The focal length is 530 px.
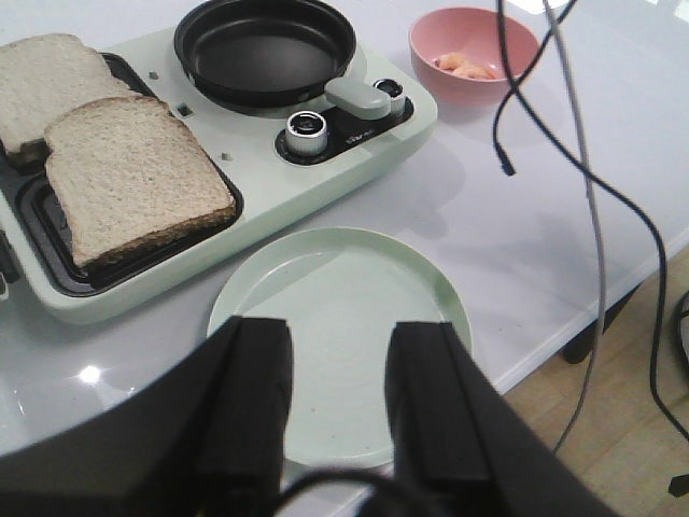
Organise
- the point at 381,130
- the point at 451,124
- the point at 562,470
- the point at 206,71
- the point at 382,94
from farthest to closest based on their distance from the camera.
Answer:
the point at 451,124
the point at 206,71
the point at 381,130
the point at 382,94
the point at 562,470

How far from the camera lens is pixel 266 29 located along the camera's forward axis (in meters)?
0.542

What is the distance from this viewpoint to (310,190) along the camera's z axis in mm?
404

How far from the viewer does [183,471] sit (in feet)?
0.233

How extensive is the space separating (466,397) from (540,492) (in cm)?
2.2

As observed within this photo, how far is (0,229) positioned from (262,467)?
0.366m

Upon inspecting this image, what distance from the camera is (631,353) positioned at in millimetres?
1264

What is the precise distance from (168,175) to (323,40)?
0.240 metres

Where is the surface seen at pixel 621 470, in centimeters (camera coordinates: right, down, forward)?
(57.1, 48.7, 110.1)

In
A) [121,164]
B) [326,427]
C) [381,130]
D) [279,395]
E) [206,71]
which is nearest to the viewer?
[279,395]

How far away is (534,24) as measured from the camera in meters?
0.676

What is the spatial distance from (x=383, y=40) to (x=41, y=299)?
47.6cm

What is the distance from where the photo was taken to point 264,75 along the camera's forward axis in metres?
0.492

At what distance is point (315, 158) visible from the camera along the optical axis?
1.372 feet

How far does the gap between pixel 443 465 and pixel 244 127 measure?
15.67 inches

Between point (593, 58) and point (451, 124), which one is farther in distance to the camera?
point (593, 58)

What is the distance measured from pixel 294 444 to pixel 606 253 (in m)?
0.303

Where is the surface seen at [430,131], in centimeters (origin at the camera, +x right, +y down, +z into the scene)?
(7.4, -9.0, 46.2)

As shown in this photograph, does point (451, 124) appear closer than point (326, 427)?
No

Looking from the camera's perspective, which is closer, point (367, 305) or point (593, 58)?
point (367, 305)

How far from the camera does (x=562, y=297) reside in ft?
1.385

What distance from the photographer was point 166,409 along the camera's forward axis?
0.078m

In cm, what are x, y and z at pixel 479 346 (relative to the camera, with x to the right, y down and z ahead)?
(9.9, 8.3, 39.2)
